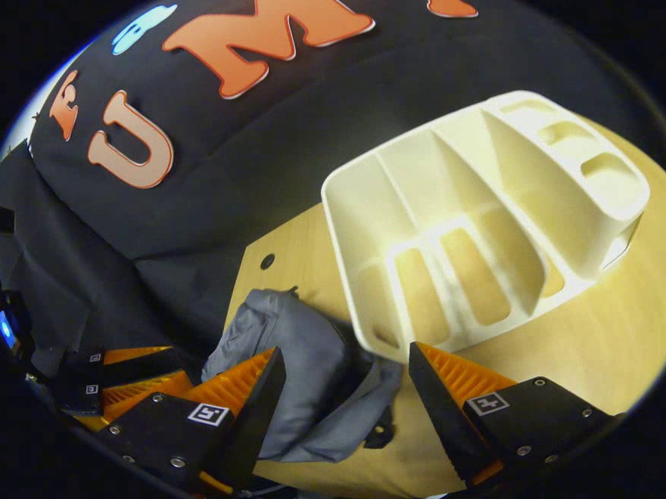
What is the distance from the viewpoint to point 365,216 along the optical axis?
340 mm

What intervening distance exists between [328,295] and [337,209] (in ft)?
0.684

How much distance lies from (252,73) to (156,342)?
0.997 meters

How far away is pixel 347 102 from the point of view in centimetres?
42.4

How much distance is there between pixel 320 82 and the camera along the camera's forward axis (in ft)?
1.245

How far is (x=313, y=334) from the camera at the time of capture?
0.998 ft

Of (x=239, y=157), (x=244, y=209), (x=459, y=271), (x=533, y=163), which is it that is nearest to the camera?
(x=533, y=163)

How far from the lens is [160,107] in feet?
1.160

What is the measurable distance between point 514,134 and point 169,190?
2.510 ft

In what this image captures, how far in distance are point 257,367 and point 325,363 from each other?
180mm

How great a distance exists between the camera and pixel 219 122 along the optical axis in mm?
427

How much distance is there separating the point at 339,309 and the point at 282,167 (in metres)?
0.401

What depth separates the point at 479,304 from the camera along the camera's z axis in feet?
0.840

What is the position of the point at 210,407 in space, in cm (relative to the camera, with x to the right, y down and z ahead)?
(-4.8, 6.9, 6.6)

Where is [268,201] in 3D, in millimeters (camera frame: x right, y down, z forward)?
(-178, -150, 645)

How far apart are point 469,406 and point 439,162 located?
12.24 inches

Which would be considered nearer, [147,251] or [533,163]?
[533,163]

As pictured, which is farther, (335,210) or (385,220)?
(385,220)

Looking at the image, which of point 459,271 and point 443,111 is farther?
point 443,111

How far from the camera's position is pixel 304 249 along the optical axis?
0.572 m

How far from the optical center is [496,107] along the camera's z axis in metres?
0.204

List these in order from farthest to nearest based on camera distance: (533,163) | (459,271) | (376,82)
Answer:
(376,82) > (459,271) > (533,163)

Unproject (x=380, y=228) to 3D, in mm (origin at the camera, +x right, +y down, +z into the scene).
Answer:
(71, -36, 362)
